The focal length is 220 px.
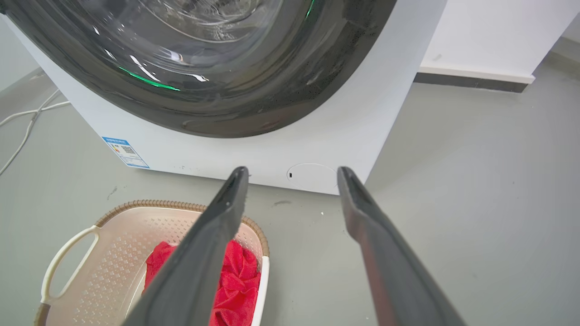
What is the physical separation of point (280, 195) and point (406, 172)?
1.148ft

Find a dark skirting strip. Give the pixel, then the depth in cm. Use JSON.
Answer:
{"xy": [471, 82], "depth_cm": 84.9}

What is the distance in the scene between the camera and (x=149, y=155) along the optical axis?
1.747ft

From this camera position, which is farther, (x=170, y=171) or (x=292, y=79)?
(x=170, y=171)

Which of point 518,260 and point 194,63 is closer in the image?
point 194,63

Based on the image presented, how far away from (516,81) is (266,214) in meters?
1.050

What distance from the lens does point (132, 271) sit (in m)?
0.432

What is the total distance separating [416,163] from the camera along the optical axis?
24.67 inches

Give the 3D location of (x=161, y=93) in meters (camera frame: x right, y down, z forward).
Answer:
(-0.198, -0.106, 0.343)

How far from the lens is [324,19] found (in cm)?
21.8

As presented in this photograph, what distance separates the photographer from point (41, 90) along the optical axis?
91.9cm

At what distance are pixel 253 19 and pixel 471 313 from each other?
620 millimetres

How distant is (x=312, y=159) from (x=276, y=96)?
17.6 cm

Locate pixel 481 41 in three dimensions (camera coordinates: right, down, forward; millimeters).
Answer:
(666, -414, 735)

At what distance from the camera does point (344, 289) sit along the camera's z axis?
430mm

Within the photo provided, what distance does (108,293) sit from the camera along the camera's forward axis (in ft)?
1.257

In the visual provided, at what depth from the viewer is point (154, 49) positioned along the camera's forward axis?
0.326 m

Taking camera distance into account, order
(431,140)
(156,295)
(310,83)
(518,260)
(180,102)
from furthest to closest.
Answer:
(431,140), (518,260), (180,102), (310,83), (156,295)
